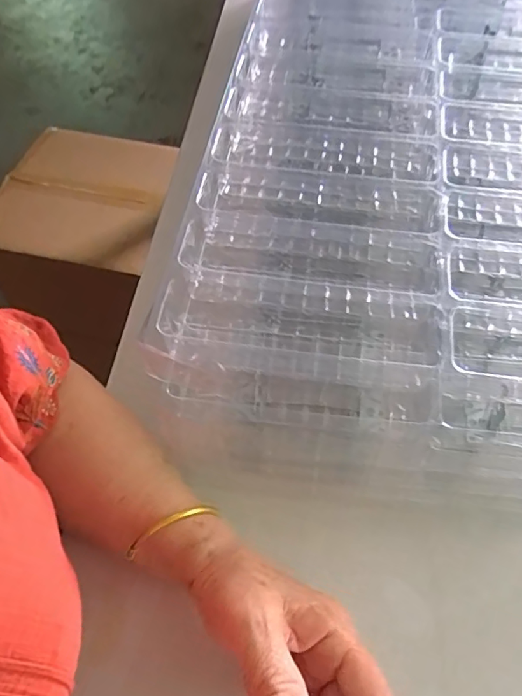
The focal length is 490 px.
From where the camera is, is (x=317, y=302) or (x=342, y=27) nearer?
(x=317, y=302)

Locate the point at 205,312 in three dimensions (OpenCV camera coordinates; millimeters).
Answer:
(-35, -19, 332)

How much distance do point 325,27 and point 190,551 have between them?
19.76 inches

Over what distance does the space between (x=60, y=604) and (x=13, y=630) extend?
0.076 feet

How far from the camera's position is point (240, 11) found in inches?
34.19

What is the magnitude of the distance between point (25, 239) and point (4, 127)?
4.113 feet

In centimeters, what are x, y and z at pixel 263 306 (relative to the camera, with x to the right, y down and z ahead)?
(0.3, -2.4, 33.3)

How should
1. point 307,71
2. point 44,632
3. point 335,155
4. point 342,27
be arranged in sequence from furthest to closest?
point 342,27, point 307,71, point 335,155, point 44,632

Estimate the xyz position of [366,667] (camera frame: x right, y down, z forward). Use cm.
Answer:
(5.6, 16.9, 23.3)

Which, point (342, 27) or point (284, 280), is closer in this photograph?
point (284, 280)

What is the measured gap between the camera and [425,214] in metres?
0.386

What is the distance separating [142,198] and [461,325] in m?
0.795

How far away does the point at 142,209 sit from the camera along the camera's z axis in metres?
0.973

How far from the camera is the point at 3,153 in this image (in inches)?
75.53

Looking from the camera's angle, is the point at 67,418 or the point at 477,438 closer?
the point at 477,438

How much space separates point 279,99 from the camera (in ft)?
1.538

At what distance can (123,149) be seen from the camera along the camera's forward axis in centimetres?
109.0

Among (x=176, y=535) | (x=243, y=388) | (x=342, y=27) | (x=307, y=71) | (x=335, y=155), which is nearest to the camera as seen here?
(x=176, y=535)

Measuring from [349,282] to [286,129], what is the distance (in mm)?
180

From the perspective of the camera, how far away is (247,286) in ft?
1.112

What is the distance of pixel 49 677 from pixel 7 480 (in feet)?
0.289

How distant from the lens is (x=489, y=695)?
28.5cm

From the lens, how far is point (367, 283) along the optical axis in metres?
0.336
